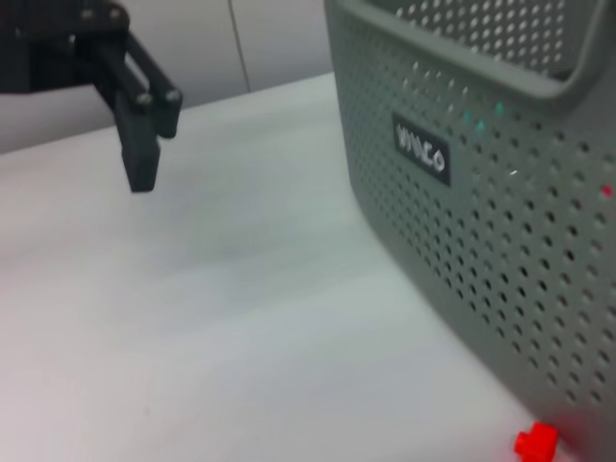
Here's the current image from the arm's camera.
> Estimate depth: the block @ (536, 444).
About 23.9 cm.
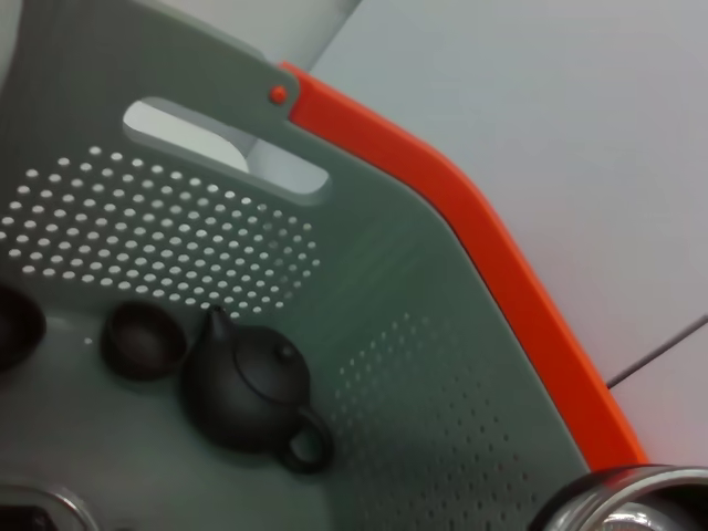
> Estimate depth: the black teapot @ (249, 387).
About 36.3 cm.
